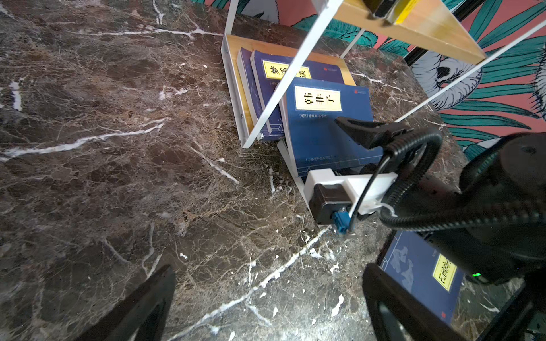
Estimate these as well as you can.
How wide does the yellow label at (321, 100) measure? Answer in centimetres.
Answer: roughly 3.2 cm
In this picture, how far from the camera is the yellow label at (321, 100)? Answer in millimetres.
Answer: roughly 289 mm
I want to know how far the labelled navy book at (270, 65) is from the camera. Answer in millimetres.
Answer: roughly 307 mm
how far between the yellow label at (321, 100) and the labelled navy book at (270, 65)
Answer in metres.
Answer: roughly 0.097 m
